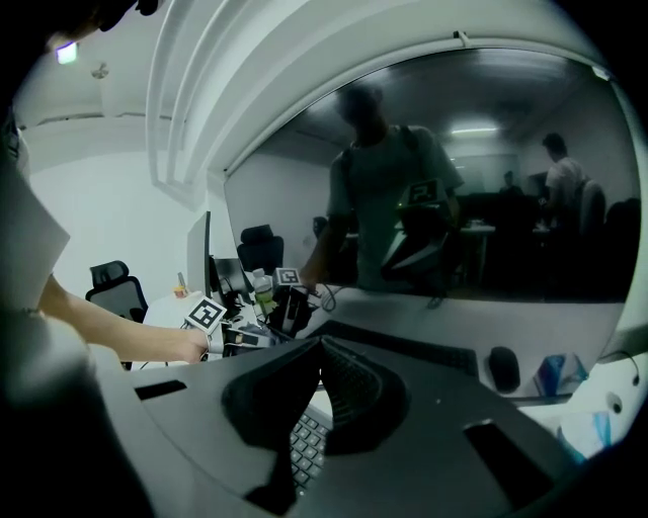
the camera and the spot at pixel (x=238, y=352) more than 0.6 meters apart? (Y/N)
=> N
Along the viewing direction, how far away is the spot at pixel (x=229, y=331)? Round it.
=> approximately 27 centimeters
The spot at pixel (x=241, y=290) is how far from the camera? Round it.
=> approximately 75 centimeters
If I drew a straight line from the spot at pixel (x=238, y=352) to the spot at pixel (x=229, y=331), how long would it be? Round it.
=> approximately 5 centimeters
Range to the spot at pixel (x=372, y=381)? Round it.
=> approximately 6 centimeters
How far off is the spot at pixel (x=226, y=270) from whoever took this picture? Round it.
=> approximately 81 centimeters
